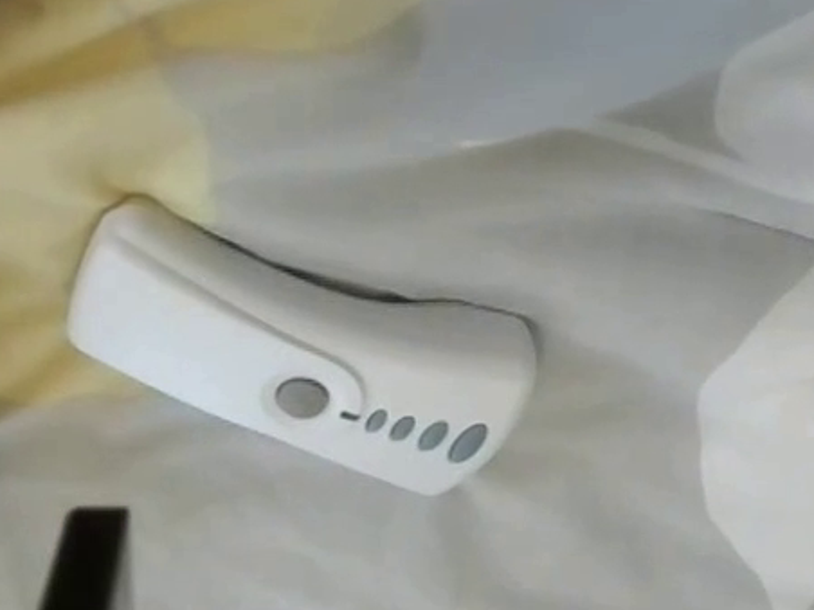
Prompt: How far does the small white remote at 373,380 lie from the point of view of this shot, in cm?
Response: 36.2

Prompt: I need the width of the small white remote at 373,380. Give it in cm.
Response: 4.5

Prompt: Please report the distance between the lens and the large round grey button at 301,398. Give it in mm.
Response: 366

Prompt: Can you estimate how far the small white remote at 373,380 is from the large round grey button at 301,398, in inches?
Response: 0.8

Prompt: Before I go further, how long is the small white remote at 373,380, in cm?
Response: 13.0

